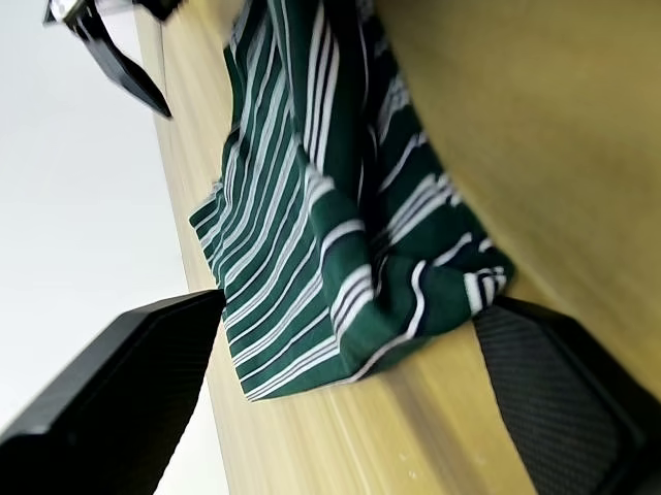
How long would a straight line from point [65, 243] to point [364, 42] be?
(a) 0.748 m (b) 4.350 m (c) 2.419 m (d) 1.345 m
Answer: a
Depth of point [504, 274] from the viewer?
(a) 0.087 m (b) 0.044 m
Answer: a
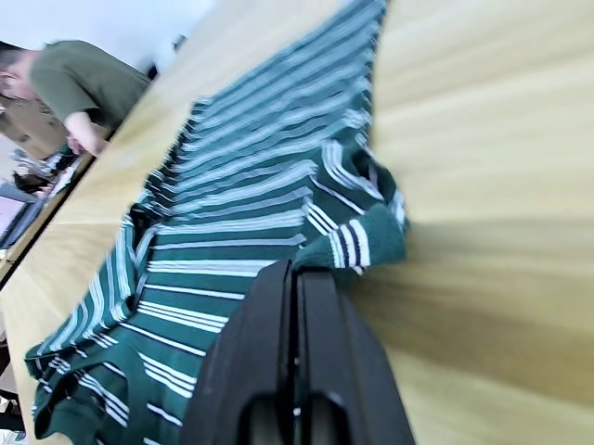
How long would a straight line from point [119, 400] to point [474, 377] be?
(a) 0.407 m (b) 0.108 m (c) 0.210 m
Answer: c
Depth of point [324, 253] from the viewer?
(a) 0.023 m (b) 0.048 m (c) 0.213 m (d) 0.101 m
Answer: d
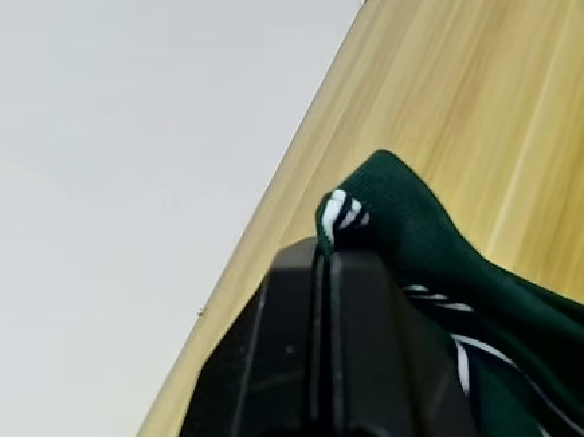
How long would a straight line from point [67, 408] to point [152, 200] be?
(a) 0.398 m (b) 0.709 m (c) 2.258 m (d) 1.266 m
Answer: a
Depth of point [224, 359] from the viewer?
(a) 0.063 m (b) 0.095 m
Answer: a
